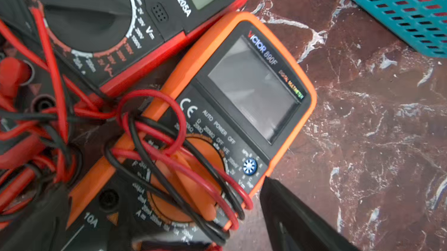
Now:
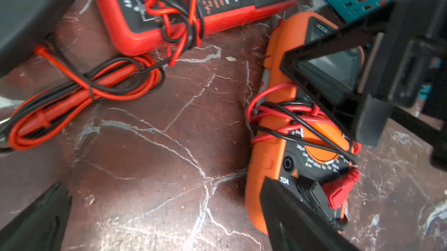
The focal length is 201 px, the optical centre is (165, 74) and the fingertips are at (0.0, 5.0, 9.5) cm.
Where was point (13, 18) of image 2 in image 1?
out of view
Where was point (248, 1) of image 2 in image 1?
[171, 30]
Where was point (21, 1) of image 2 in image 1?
out of view
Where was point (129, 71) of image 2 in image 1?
[27, 176]
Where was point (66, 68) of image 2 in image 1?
out of view
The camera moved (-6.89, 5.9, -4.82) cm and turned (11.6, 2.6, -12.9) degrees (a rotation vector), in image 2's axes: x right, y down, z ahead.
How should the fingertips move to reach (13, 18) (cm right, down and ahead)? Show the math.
Match in image 1: out of view, so can't triangulate
Estimated depth ≈ 10.7 cm
Right of the camera ≈ -8.1 cm
Down from the camera ≈ -2.8 cm
From the fingertips = (right, down, depth) − fingertips = (-8.1, -2.8, 10.7) − (0.0, 5.0, 9.5) = (-8.1, -7.8, 1.2) cm
If I closed now, would that point be between the fingertips? no
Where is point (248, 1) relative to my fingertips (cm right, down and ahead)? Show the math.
Match in image 1: (171, 30)
Lens distortion: small
Corrected for the turn = (171, 30) rotated by (-11.6, -2.6, 12.9) degrees = (167, 72)
Parallax in x = 167 − 248 = -81 px
Pixels from centre = 167 − 165 = 2 px
Depth = (focal length × move right − pixels from centre × move ahead) ÷ parallax = (201 × (-6.89) − 2 × (-4.82)) ÷ (-81) = (-1384.89 − (-9.64)) ÷ (-81) = -1375.25 ÷ (-81) = 17.0 cm
Right of the camera ≈ 6.9 cm
Down from the camera ≈ -5.8 cm
From the fingertips = (right, down, depth) − fingertips = (6.9, -5.8, 17.0) − (0.0, 5.0, 9.5) = (6.9, -10.8, 7.5) cm
If I closed now, would that point be between the fingertips? no
